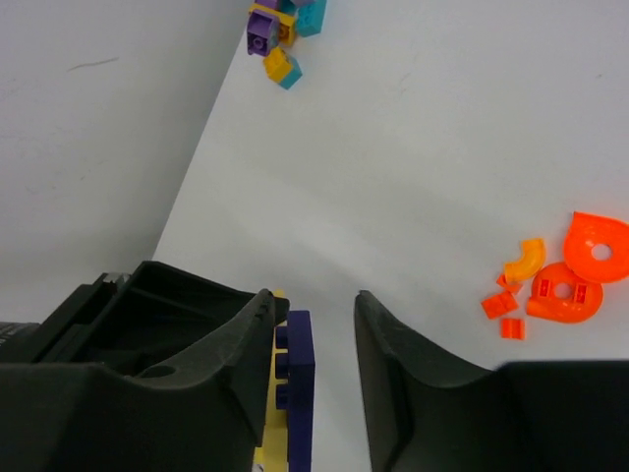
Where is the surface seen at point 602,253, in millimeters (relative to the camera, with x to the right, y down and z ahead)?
(208, 11, 281)

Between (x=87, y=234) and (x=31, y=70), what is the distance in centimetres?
28.0

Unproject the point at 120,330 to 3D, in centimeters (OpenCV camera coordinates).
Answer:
(-8.7, 4.0, 16.8)

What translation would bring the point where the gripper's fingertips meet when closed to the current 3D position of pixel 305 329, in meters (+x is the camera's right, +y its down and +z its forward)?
(-0.004, 0.012, 0.002)

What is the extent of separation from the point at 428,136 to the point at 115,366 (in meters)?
0.347

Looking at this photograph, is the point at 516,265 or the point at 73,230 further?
the point at 73,230

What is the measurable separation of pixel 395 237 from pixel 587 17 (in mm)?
246

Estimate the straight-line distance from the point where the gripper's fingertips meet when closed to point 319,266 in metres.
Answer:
0.305

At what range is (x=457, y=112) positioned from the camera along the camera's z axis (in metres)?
0.377

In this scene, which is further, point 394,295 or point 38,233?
point 38,233

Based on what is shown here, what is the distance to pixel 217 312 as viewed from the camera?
0.192 m

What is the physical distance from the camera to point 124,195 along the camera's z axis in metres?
0.712

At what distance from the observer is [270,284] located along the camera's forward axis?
500 mm

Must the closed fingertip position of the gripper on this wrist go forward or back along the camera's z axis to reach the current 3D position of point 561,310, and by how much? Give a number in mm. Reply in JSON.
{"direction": "forward", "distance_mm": 143}

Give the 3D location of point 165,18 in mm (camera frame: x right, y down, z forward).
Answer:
(-251, -359, 623)

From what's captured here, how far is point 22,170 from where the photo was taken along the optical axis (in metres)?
0.592

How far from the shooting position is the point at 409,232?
388 mm

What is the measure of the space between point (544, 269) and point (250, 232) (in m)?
0.367

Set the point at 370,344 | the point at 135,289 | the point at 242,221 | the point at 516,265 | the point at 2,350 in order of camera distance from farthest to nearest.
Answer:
the point at 242,221 > the point at 516,265 > the point at 135,289 > the point at 2,350 > the point at 370,344

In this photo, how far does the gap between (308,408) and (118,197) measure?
687 millimetres

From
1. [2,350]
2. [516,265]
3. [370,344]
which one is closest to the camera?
[370,344]

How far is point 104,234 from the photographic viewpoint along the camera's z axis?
0.722 m

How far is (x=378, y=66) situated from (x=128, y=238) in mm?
576

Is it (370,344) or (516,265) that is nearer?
(370,344)

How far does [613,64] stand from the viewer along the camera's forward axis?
11.83 inches

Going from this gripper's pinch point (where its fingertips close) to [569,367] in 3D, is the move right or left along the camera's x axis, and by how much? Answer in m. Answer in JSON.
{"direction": "right", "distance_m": 0.025}

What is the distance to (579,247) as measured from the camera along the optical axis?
286 millimetres
